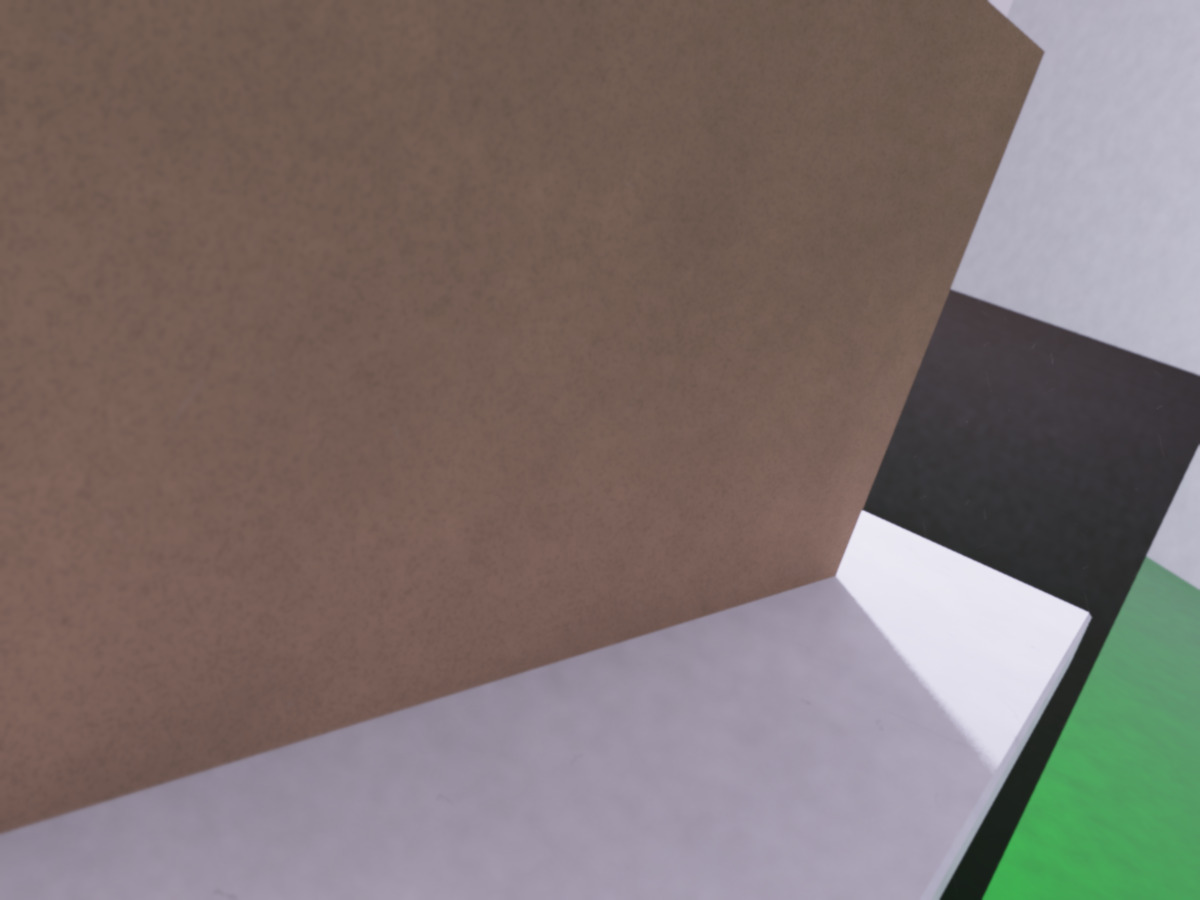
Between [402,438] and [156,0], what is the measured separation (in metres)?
0.100

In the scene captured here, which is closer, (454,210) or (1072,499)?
(454,210)

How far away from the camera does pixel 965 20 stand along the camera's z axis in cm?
36.1

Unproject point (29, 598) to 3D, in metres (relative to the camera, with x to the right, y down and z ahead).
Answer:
(-0.093, 0.024, 0.184)

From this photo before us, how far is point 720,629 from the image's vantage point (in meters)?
0.386

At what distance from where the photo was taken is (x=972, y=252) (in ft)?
16.213

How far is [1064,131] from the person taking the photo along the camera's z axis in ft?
14.881

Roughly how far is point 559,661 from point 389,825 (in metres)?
0.100

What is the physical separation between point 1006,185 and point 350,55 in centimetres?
506.5

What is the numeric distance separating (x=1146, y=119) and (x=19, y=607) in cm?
461.9

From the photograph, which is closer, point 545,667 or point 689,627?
point 545,667

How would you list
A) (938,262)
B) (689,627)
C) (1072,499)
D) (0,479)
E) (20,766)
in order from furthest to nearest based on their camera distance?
(1072,499) → (938,262) → (689,627) → (20,766) → (0,479)

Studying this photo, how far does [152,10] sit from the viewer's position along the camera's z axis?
161mm

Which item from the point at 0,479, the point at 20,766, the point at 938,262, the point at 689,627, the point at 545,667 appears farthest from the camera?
the point at 938,262

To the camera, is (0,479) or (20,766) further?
(20,766)

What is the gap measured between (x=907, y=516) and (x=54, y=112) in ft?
2.376

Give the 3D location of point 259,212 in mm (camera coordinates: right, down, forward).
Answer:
(-56, -39, 188)

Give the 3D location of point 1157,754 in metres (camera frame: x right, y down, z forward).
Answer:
(1.031, 0.563, 2.097)

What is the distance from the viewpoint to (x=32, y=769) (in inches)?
7.82

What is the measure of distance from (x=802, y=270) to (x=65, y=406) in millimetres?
227

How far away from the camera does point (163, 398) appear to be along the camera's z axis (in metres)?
0.188

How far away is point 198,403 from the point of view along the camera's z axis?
194mm

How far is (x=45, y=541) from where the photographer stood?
18.2cm
